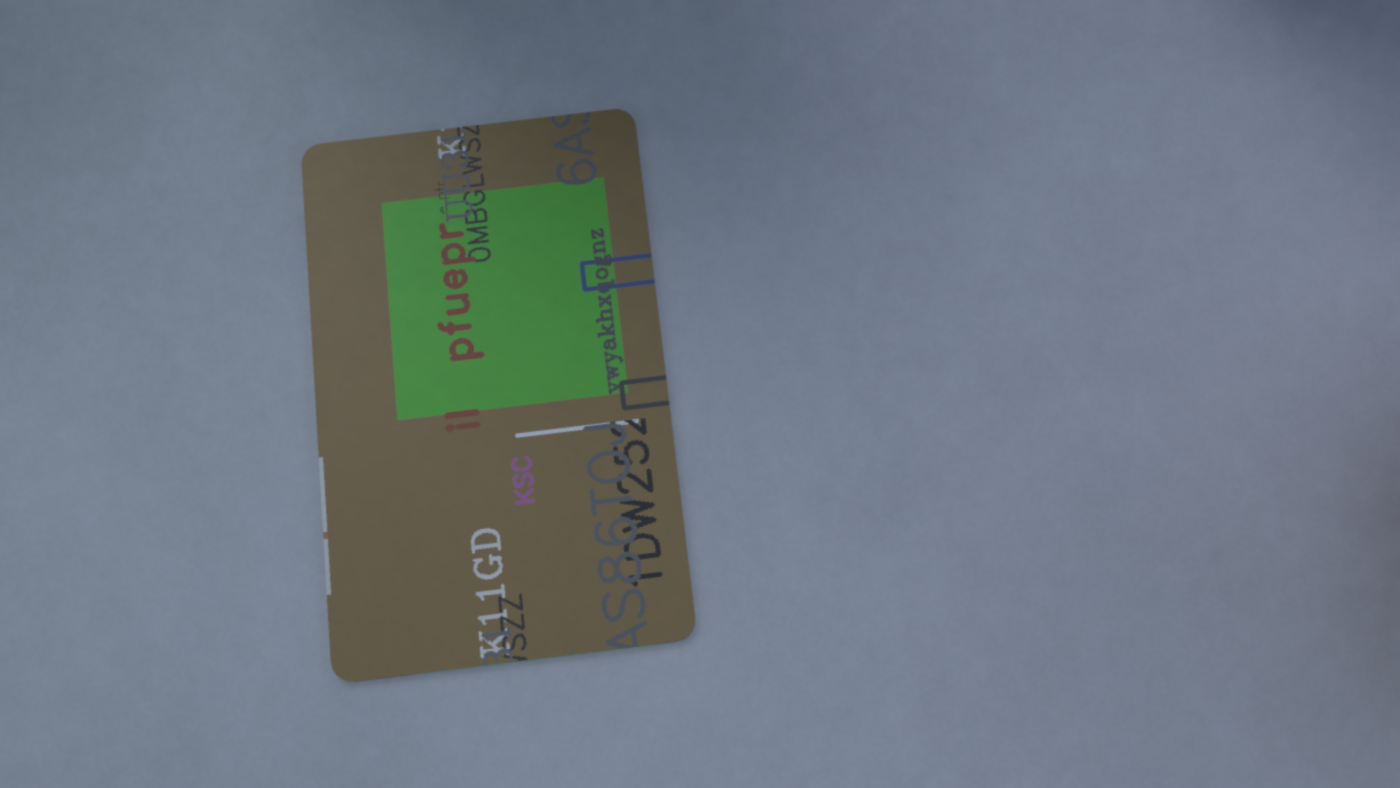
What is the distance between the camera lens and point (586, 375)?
0.23 m

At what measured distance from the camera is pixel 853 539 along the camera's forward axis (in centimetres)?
22.8

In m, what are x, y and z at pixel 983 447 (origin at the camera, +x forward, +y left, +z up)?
(0.232, -0.043, -0.008)

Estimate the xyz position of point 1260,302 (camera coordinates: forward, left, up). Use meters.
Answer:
(0.237, -0.087, 0.014)

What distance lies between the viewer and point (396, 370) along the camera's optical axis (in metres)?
0.23

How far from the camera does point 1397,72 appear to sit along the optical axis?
0.25 meters

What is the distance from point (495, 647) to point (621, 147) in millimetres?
81

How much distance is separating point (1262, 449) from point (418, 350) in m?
0.13

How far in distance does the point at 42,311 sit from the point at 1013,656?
15.9 cm

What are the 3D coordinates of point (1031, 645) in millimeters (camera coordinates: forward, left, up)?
(224, -49, -37)

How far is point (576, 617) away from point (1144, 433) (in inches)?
3.56

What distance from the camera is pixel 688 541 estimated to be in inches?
9.00

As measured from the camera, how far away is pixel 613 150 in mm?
244

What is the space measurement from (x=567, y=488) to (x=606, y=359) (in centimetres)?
2.1

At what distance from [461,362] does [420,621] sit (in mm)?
40

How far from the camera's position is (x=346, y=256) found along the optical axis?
240 mm

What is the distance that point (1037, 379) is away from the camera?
0.769ft

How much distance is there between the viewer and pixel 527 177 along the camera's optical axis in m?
0.24
